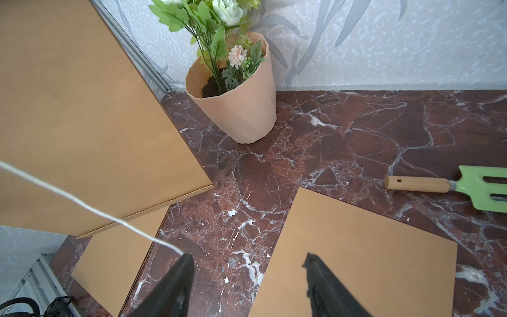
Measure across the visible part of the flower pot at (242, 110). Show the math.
Real size ≈ 16.4 cm
Opposite edges: (203, 111), (272, 75)
Size in pixels = √((272 − 203)² + (111 − 75)²) = 78 px
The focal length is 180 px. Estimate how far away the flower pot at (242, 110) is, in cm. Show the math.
Distance from the camera = focal length × real size / size in pixels = 180 × 16.4 / 78 = 37.8 cm
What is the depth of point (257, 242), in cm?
36.5
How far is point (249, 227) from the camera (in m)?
0.385
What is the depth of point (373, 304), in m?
0.262
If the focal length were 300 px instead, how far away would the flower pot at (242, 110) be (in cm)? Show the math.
Distance from the camera = focal length × real size / size in pixels = 300 × 16.4 / 78 = 63.1 cm
